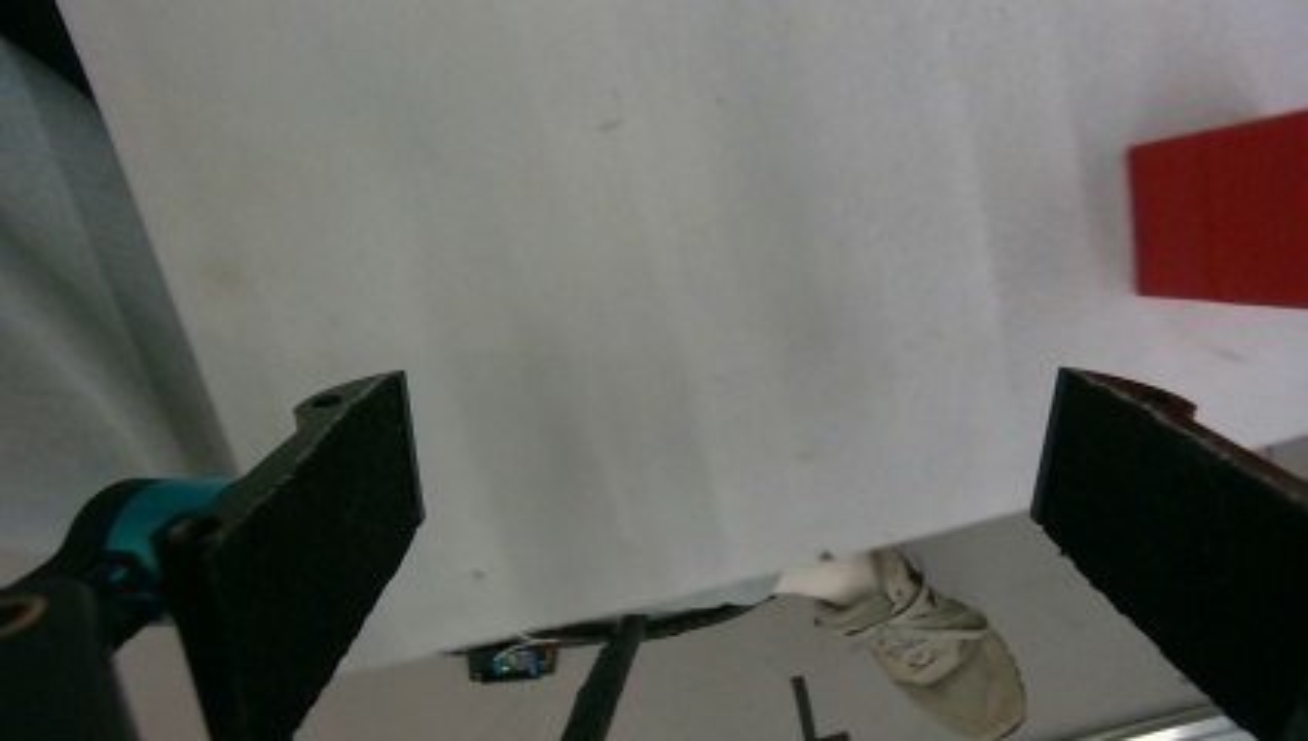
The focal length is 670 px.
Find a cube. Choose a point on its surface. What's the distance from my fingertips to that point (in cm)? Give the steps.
Where the fingertips would meet: pixel (705, 409), depth ≈ 11.2 cm
Cube: pixel (1220, 211), depth ≈ 12.1 cm
Ahead = object depth − fingertip depth = 12.1 − 11.2 = 0.9 cm
Right of the fingertips ≈ 9.4 cm
Down from the fingertips ≈ -3.5 cm
Distance = √(ahead² + right² + down²) = √(0.9² + 9.4² + (-3.5)²) = 10.1 cm
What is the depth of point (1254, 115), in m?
0.140
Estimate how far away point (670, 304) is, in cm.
14.0
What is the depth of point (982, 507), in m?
0.151
